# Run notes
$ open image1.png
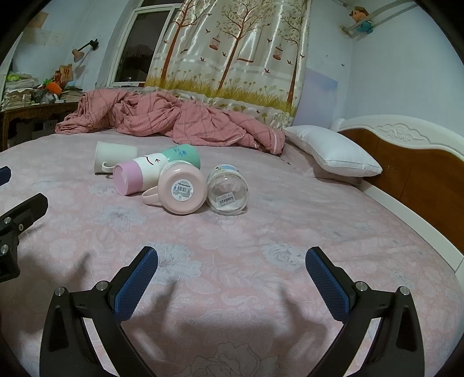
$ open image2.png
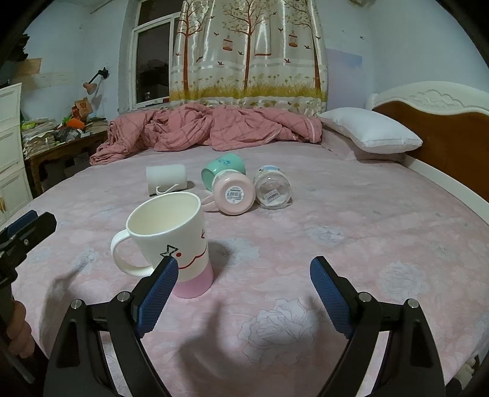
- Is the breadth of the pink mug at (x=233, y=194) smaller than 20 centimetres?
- Yes.
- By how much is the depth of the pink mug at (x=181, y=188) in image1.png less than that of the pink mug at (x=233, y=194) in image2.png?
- 8.3 centimetres.
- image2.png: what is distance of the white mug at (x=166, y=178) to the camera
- 46.1 centimetres.
